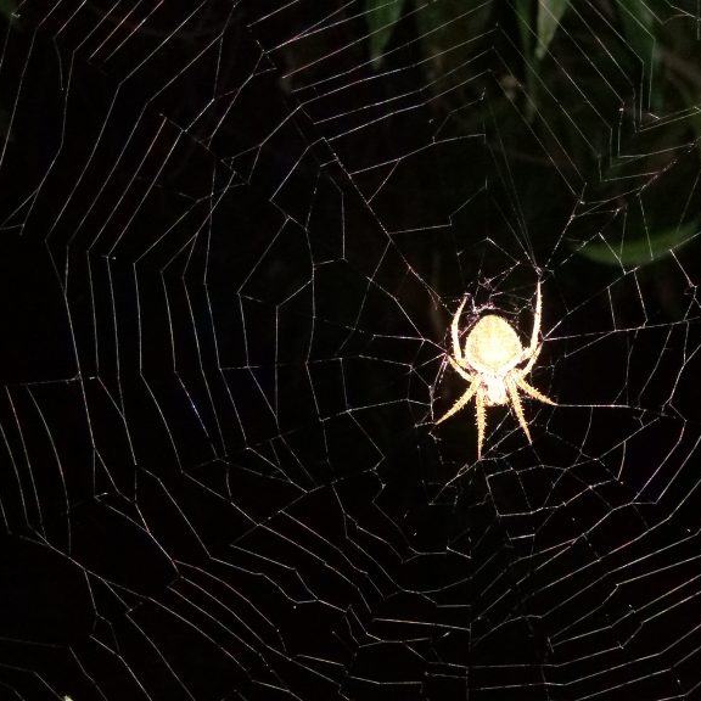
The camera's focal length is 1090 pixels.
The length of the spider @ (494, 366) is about 39 mm.
